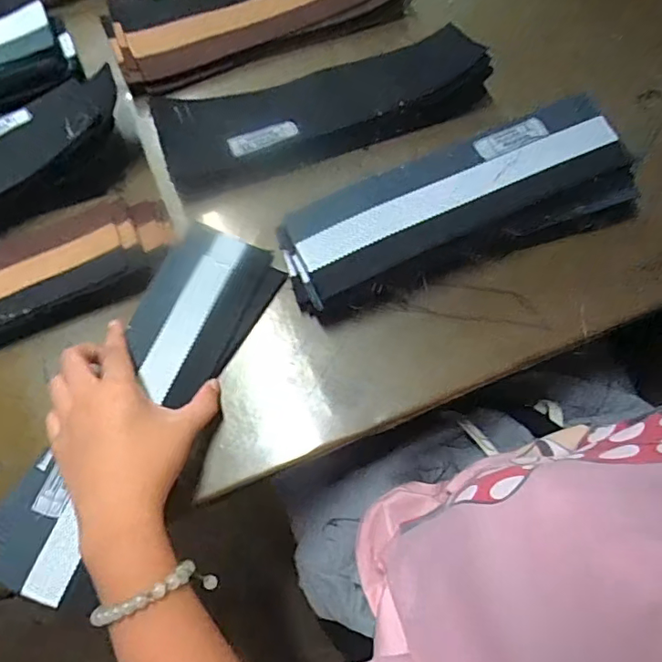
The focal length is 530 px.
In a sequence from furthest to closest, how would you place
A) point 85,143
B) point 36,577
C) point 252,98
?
1. point 252,98
2. point 85,143
3. point 36,577

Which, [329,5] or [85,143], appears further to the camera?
[329,5]

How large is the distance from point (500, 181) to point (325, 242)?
15.3cm

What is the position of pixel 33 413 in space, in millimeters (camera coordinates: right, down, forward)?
(-231, 64, 413)

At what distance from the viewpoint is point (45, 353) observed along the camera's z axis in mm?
425

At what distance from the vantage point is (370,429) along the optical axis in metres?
0.416

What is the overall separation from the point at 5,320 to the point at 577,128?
489 millimetres

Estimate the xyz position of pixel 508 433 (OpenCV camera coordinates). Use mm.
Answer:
(172, 99, 515)

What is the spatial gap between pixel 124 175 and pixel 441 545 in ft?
1.323

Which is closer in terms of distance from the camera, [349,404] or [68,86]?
[349,404]

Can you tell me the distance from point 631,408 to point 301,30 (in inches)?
19.92

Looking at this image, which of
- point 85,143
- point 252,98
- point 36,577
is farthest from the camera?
point 252,98

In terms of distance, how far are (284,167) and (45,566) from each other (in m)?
0.369

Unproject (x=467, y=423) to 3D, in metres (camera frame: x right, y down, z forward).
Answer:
(0.134, 0.091, 0.522)

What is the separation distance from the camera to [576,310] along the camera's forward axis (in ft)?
1.455

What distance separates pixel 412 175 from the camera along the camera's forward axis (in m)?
0.419

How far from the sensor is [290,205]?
1.584 ft

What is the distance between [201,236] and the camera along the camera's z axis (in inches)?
18.13

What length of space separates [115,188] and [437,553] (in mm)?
402

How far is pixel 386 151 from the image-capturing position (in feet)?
1.684

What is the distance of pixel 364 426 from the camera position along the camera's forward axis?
415 mm

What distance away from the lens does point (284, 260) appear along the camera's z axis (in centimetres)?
45.4

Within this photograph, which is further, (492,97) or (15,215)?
(492,97)
